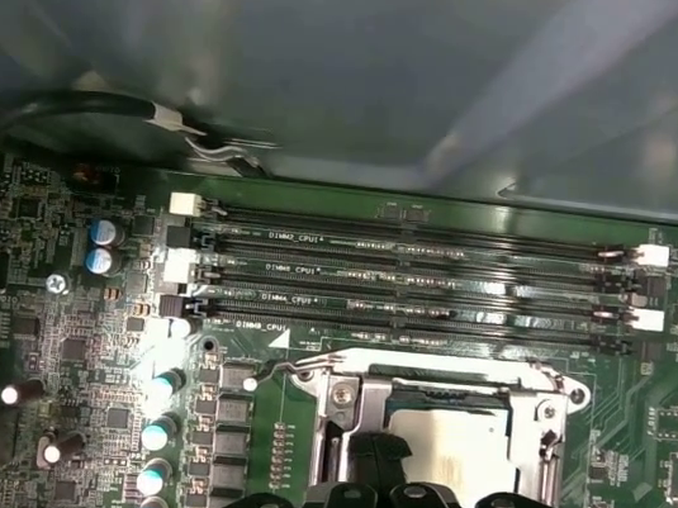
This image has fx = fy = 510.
[INFO] the cpu at (x=458, y=441) z-depth: 160mm.
[INFO] distance between the surface at (x=194, y=48) and the cover at (x=369, y=404): 114mm.
[INFO] the surface at (x=340, y=62)/the cover at (x=369, y=404) closer to camera: The surface at (x=340, y=62).
[INFO] lens-to-surface at (x=147, y=399) distance: 161mm.
